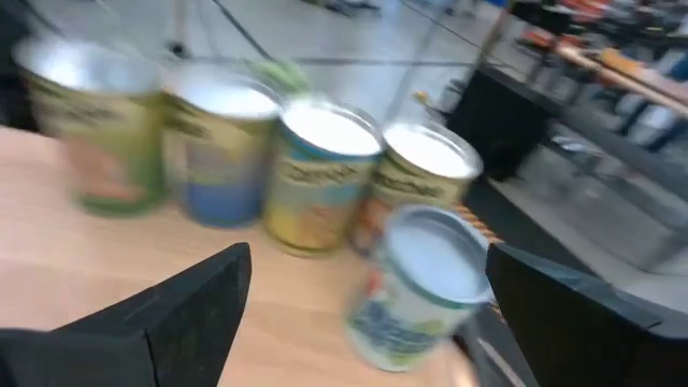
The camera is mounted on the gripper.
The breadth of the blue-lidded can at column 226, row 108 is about 66 millimeters.
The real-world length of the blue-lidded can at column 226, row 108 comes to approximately 108 millimeters.
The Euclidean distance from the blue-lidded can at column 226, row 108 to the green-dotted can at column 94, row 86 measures 67 millimeters.
